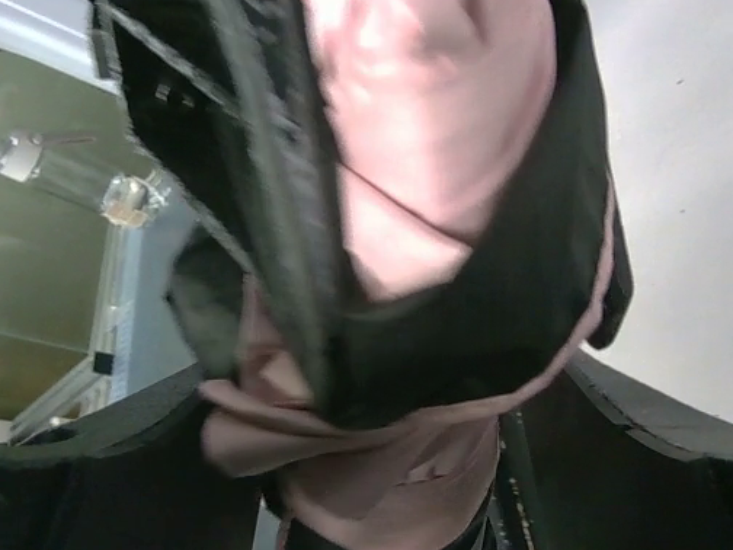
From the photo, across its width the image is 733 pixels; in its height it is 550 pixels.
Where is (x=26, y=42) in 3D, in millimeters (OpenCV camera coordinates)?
(-212, -145, 360)

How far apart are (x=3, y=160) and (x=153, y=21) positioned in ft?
2.487

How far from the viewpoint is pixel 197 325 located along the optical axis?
93 millimetres

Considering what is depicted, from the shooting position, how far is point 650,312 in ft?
1.008

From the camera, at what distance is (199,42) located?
10.0 centimetres

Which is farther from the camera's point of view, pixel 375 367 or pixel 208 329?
pixel 208 329

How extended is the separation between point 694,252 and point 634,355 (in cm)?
6.6

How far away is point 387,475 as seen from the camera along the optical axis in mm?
96

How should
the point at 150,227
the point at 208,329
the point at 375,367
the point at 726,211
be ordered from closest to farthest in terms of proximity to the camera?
the point at 375,367, the point at 208,329, the point at 726,211, the point at 150,227

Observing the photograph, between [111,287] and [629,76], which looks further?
[111,287]

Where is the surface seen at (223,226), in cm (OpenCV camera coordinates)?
(-2.4, -0.8, 9.7)

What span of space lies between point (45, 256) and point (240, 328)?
1.664 m

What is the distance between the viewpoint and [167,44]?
101mm

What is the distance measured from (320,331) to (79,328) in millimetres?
1820

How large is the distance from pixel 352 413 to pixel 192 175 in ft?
0.186

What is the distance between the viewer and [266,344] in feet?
0.289

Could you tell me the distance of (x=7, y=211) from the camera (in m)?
1.430

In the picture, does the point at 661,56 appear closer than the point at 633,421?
No

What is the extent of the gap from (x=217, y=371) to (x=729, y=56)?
0.362 metres

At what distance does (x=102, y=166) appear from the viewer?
81.8 cm

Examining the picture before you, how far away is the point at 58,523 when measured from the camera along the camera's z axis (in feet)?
0.209

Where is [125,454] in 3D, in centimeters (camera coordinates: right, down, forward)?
(-3.1, 2.3, 7.6)

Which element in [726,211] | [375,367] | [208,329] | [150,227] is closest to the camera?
[375,367]
